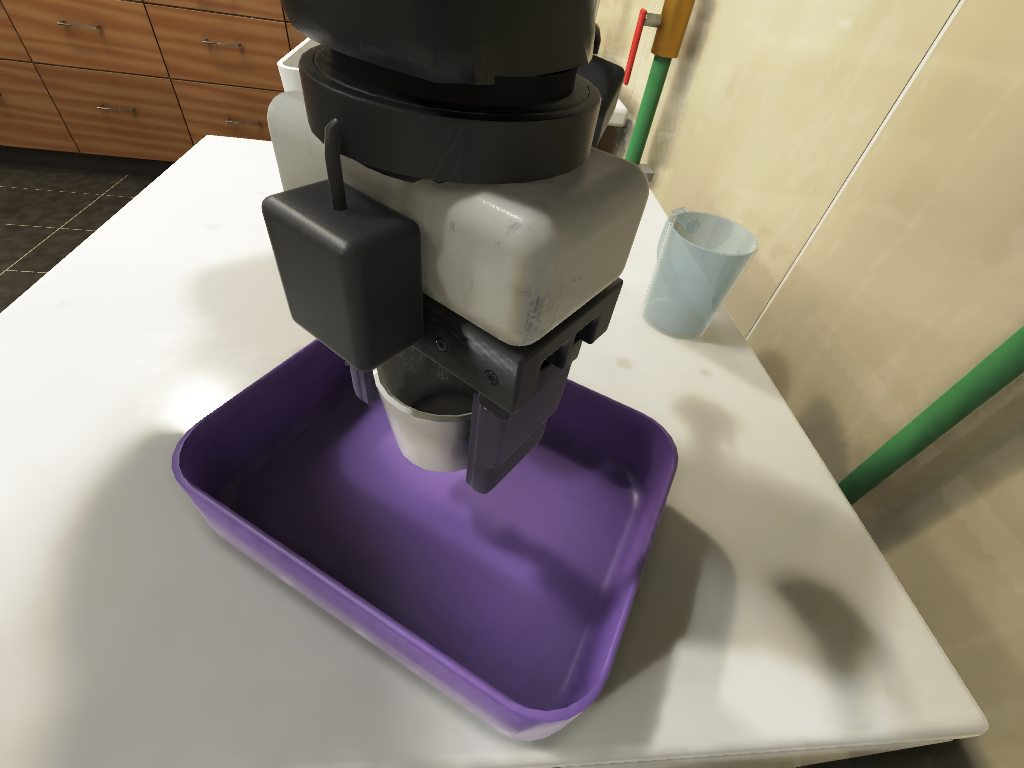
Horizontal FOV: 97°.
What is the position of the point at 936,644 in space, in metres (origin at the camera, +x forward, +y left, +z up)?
(0.227, -0.211, -0.129)

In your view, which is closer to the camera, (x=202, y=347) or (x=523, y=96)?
(x=523, y=96)

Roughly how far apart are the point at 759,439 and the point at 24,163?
10.463 ft

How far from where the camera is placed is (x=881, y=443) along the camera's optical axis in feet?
1.080

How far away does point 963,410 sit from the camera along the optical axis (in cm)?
25.2

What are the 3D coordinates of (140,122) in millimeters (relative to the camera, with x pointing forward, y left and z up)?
(1964, 1597, 1124)

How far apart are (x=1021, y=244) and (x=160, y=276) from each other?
56.0 centimetres

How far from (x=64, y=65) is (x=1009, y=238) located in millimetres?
2828

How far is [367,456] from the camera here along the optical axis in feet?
0.847

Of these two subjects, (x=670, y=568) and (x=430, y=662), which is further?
(x=670, y=568)

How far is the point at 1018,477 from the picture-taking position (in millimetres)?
249

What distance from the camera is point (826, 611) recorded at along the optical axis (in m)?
0.231

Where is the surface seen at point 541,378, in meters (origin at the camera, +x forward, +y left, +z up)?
(0.140, -0.009, 0.002)

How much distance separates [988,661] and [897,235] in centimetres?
27.1

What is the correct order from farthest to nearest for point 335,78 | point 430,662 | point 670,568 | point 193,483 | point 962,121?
point 962,121 > point 670,568 > point 193,483 > point 430,662 > point 335,78

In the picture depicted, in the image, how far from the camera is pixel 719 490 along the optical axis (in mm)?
275

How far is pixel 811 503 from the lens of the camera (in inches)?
10.89

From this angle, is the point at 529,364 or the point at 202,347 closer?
the point at 529,364

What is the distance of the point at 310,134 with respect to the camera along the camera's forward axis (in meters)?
0.113

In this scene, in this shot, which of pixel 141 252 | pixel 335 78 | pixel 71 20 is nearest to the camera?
pixel 335 78

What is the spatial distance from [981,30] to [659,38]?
0.428 meters

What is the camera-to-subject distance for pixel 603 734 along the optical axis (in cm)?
18.5

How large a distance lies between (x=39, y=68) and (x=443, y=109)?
2.803m
